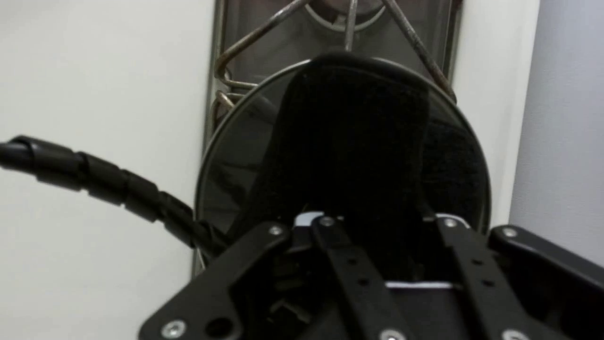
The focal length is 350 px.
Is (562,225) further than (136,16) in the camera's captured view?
Yes

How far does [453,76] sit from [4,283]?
0.424 meters

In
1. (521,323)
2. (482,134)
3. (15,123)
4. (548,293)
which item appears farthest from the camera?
(482,134)

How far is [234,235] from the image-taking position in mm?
140

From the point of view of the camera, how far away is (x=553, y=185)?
12.94 inches

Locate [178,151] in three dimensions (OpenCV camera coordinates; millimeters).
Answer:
(-106, -17, 291)

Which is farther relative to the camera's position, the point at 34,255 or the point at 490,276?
the point at 34,255

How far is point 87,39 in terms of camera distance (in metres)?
0.276

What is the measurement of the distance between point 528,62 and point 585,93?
0.199ft

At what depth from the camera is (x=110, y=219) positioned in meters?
0.290

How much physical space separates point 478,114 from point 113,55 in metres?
0.323

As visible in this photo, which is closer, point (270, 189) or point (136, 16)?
point (270, 189)

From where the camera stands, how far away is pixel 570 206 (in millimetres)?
327

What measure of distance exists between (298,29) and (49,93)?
21.4cm

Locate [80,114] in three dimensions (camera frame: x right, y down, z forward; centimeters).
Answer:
(-18.0, -4.6, 27.9)

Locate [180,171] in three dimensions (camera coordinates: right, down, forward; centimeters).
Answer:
(-10.4, 0.0, 29.2)

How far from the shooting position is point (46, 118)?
0.905 ft

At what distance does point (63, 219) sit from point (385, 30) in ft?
1.073

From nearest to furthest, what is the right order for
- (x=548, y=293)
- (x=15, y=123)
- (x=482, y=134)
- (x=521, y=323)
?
(x=521, y=323) → (x=548, y=293) → (x=15, y=123) → (x=482, y=134)

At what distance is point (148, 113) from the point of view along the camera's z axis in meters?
0.286

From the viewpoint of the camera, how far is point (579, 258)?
10.7cm

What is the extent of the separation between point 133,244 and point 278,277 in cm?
22.5

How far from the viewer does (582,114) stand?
32.4 centimetres
